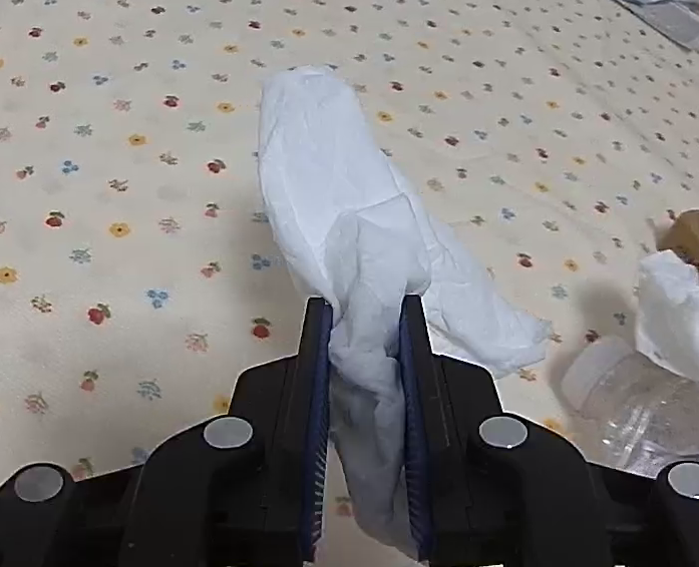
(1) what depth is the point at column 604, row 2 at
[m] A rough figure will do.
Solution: Roughly 0.50 meters from the viewpoint.
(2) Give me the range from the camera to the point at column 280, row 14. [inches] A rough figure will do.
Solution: That's 13 inches.
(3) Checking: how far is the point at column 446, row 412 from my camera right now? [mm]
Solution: It's roughly 89 millimeters from the lens.
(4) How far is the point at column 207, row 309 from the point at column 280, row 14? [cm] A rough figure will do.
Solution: 21 centimeters
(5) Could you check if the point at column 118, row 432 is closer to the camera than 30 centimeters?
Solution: Yes.
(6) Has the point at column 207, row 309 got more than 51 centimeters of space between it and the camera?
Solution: No.
